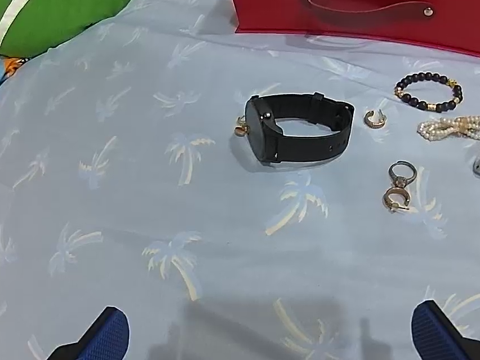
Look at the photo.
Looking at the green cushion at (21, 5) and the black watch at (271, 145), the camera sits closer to the black watch.
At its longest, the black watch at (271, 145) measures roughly 0.094 meters.
